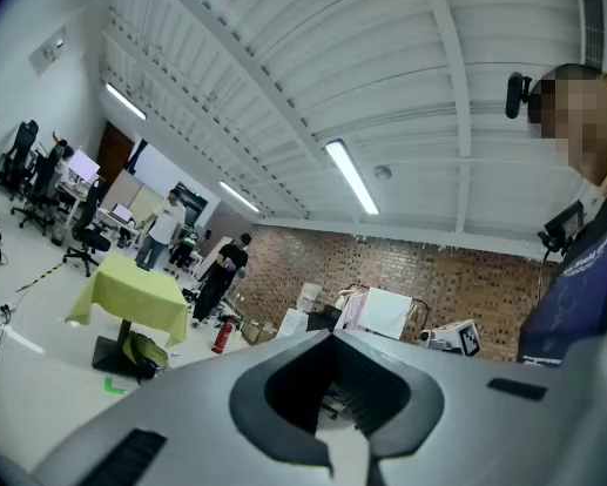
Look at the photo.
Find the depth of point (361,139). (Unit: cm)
Around 180.2 cm.

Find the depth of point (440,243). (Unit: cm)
Close to 204.6 cm.

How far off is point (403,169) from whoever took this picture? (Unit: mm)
It's 1854 mm away.

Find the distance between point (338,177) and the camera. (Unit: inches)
Depth: 99.4 in.

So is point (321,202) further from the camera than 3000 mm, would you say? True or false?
true

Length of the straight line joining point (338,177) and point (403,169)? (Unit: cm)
It's about 95.9 cm.

